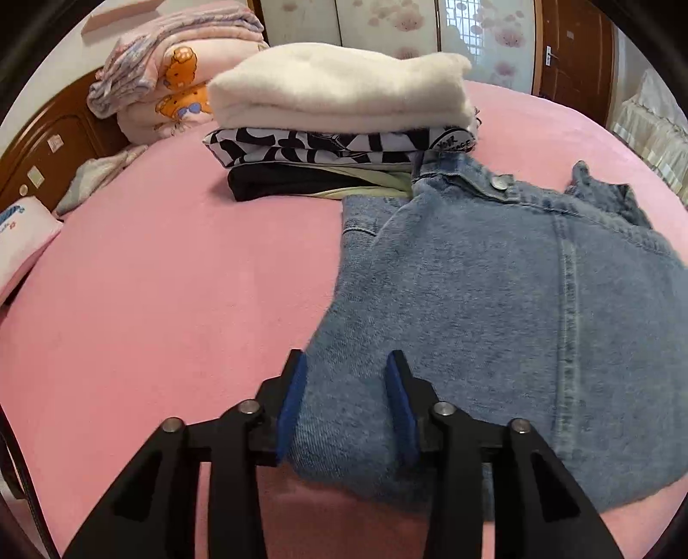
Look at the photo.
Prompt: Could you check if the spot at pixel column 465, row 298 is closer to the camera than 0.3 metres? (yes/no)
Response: yes

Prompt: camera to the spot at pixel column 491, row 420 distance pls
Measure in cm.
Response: 9.4 centimetres

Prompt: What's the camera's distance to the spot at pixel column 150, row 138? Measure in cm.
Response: 69.8 centimetres

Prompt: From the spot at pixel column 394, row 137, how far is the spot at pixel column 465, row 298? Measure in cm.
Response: 16.0 centimetres

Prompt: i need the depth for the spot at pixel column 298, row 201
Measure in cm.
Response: 25.1 centimetres

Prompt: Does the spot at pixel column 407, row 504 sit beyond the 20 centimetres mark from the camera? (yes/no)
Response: no

